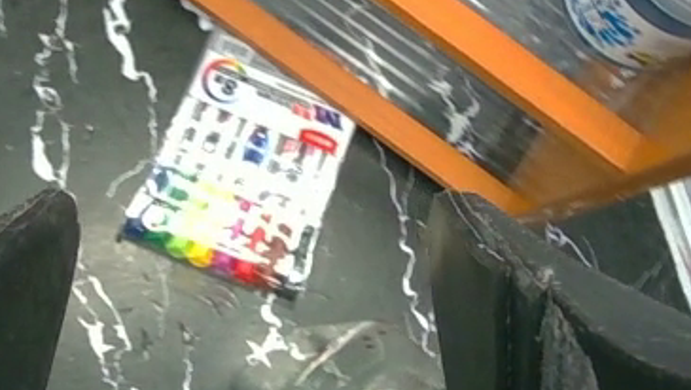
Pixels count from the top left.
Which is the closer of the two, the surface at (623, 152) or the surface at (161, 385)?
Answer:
the surface at (623, 152)
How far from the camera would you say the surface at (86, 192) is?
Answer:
about 44.5 cm
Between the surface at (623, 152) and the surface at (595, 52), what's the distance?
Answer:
about 4.3 cm
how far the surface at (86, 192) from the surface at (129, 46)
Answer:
about 8.8 cm
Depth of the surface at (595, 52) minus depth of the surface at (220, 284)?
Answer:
about -10.9 cm
